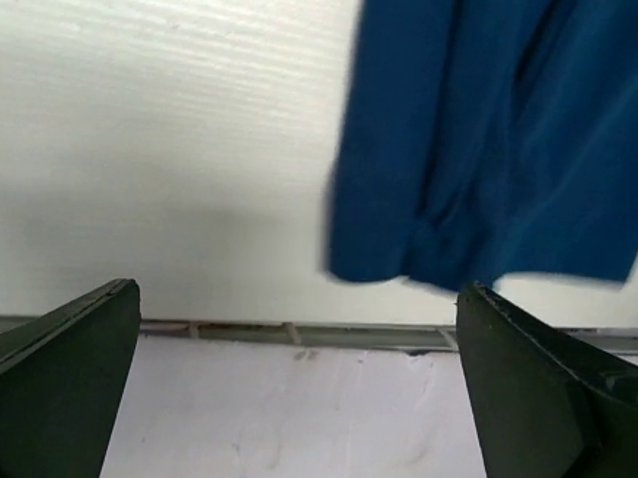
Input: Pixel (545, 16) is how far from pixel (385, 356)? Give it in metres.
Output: approx 0.184 metres
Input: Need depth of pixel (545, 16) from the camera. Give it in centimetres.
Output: I'd say 24.6 centimetres.
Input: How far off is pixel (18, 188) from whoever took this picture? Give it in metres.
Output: I'd estimate 0.223 metres.
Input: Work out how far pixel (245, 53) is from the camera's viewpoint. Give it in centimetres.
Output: Maybe 22.3 centimetres.
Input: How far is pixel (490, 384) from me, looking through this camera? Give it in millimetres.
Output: 121 millimetres, roughly.
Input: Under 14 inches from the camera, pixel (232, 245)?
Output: Yes.
